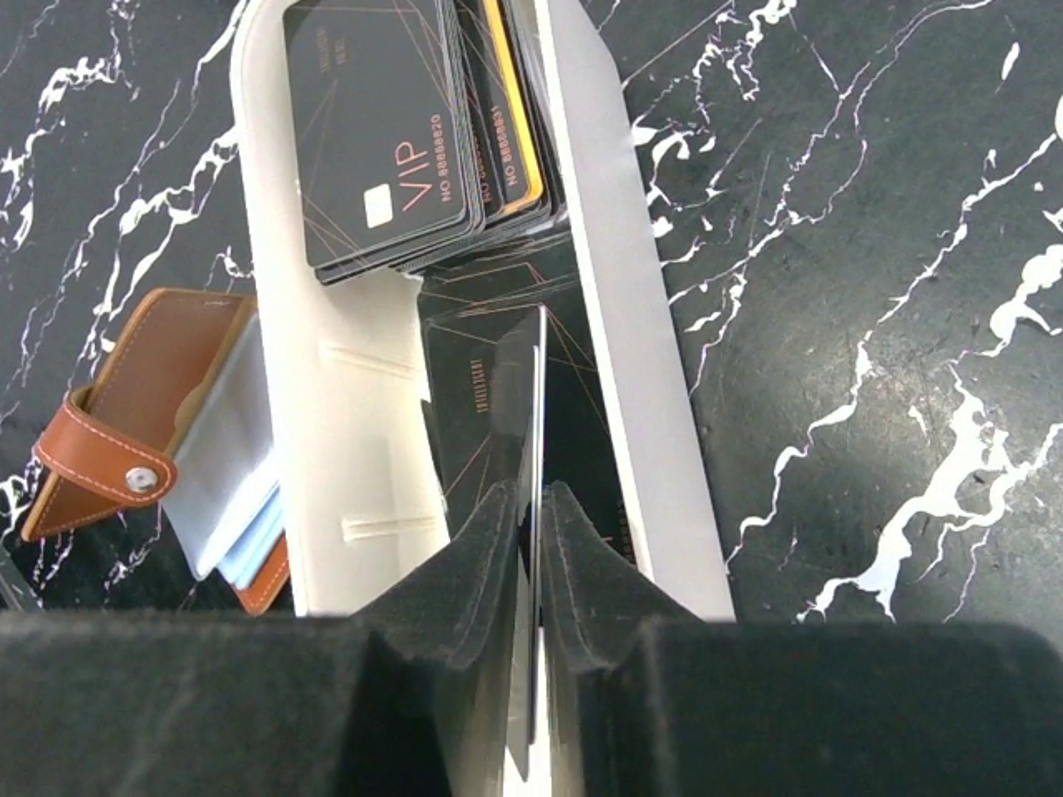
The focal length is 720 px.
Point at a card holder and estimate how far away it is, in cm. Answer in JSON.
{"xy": [112, 439], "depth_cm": 23.3}
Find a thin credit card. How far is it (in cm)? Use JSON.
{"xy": [376, 70], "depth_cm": 20.4}
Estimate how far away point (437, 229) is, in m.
0.194
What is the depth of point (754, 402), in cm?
22.4
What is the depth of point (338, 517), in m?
0.206
